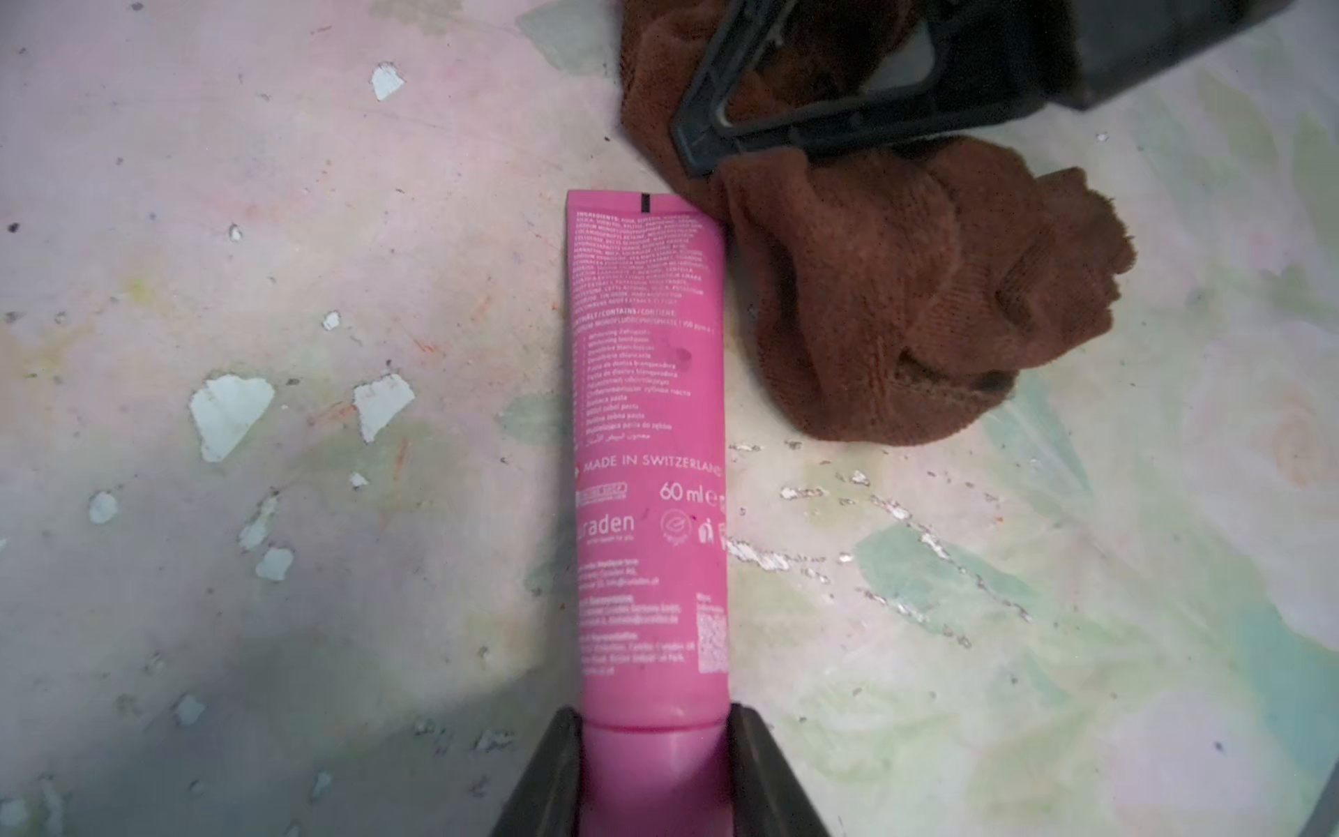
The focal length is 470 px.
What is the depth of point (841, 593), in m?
0.12
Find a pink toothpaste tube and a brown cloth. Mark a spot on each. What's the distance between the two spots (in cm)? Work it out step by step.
Pink toothpaste tube: pixel (644, 245), depth ≈ 11.9 cm
Brown cloth: pixel (932, 266), depth ≈ 9.7 cm
Gap in the image plane ≈ 6.1 cm
Depth gap = 11.9 − 9.7 = 2.2 cm
Straight-line distance = √(gap in the image plane² + depth gap²) = √(6.1² + 2.2²) = 6.5 cm
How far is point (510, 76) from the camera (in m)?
0.14
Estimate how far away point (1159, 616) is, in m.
0.12
